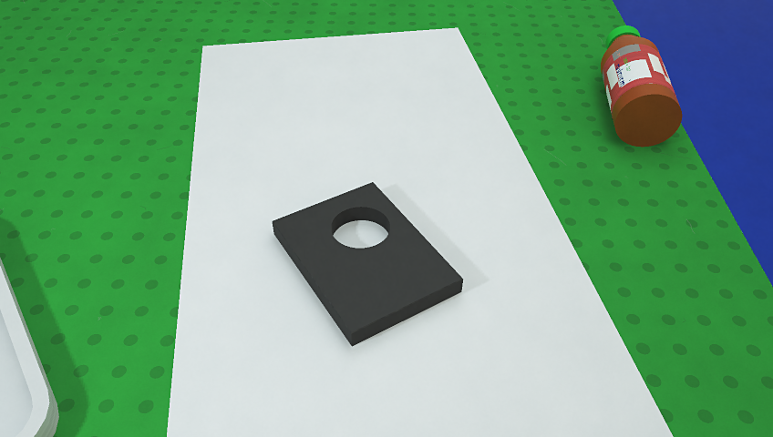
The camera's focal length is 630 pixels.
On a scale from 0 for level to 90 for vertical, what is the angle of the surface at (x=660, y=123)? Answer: 90 degrees.
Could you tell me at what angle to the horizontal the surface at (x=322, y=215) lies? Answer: 0 degrees.
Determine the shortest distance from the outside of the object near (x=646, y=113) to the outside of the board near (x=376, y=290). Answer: 8 in.
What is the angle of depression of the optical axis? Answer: 43 degrees.
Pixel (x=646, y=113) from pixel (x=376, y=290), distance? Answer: 10 in.
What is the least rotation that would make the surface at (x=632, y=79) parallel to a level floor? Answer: 34 degrees.
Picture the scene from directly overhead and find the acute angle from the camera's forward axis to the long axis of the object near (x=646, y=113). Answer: 6 degrees.
